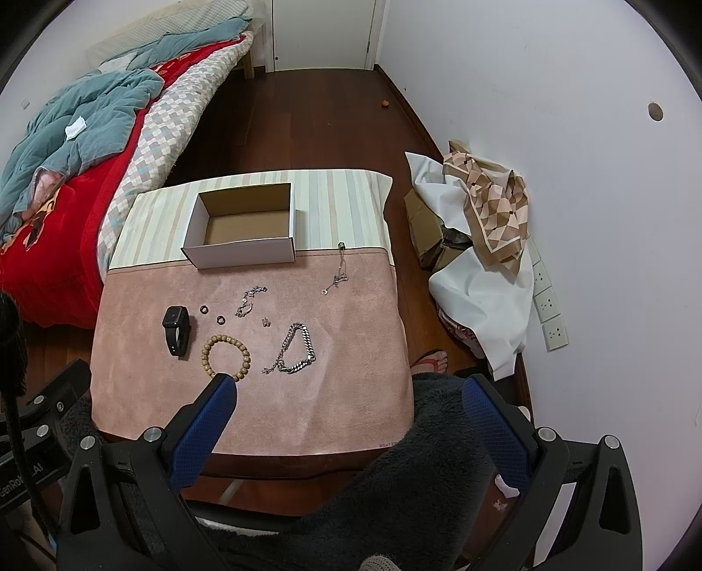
Which is farther out, the black watch at [177, 327] or the patterned scarf at [496, 211]?
Answer:
the patterned scarf
Which is farther out, the tiny earring at [264, 323] or point [187, 160]?
Answer:
point [187, 160]
Which is farther out, point [302, 168] or the open white box at [246, 255]?
Answer:
point [302, 168]
Which is farther out, point [279, 123] or the pink mat at [351, 395]?
Answer:
point [279, 123]
